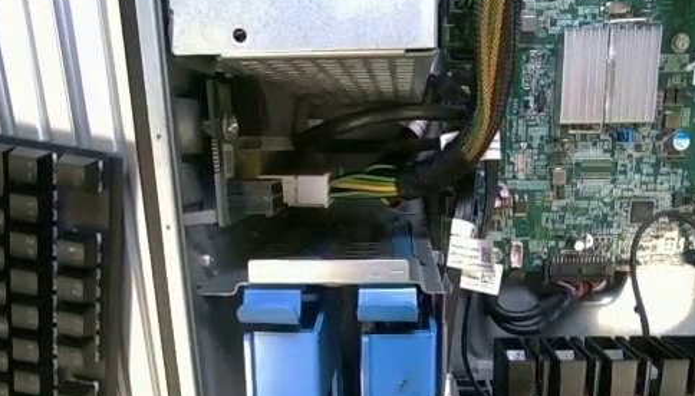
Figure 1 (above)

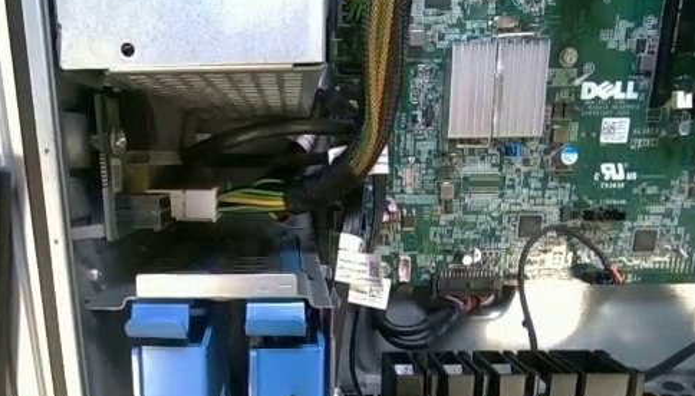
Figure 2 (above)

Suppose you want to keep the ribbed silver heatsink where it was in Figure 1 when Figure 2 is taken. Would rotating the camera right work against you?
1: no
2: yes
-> 2
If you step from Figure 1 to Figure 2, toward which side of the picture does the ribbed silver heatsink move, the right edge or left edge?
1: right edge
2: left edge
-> 2
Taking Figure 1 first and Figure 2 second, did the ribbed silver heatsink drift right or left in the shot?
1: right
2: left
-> 2
